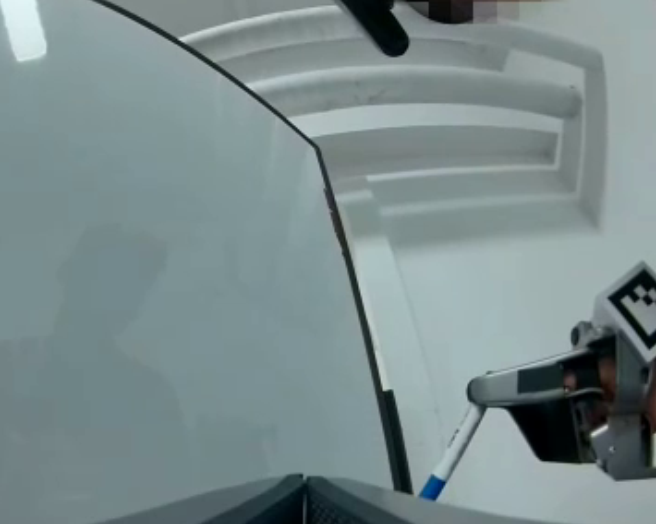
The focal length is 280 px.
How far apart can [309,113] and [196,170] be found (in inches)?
29.70

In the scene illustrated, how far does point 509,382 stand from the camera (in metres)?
0.190

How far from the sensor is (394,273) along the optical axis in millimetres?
825

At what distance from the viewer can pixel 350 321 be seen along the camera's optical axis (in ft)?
1.342

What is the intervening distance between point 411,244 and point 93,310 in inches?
35.44

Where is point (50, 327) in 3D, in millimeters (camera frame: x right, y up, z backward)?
(-165, -28, -119)

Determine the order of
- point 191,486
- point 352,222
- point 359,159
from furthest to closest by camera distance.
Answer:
point 359,159 > point 352,222 > point 191,486

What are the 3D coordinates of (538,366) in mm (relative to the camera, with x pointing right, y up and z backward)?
(167, -71, -181)

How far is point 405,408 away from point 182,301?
2.004 ft

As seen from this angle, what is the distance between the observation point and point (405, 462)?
33.2 centimetres

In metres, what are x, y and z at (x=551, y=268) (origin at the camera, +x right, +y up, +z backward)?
(0.790, 0.019, -0.873)

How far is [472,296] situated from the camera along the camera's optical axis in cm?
82.3

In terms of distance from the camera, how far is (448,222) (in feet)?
3.218

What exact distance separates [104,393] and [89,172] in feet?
0.598

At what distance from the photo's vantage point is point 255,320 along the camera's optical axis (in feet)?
0.854

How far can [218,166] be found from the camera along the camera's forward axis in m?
0.338

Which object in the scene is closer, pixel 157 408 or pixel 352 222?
pixel 157 408

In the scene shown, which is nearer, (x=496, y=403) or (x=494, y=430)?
(x=496, y=403)

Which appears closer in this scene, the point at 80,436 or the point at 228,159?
the point at 80,436

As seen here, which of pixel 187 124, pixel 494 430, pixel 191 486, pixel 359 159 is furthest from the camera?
pixel 359 159

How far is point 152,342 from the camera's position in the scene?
0.552 ft

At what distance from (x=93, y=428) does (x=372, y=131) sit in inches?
45.22

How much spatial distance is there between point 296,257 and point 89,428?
0.985ft
